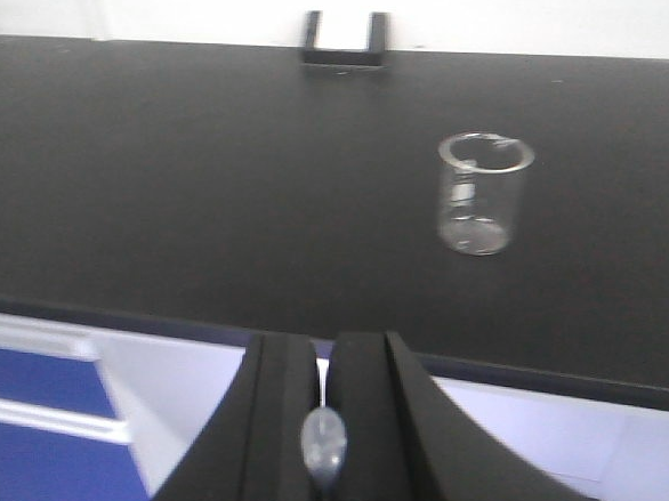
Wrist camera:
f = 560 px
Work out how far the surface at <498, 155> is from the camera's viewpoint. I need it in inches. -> about 20.7 inches
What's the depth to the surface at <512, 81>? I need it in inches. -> about 34.8 inches
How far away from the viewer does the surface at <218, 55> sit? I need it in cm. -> about 101.4 centimeters
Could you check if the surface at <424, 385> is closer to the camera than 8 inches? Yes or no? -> yes
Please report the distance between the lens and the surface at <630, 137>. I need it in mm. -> about 731 millimeters
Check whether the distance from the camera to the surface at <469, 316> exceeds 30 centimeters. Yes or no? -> yes
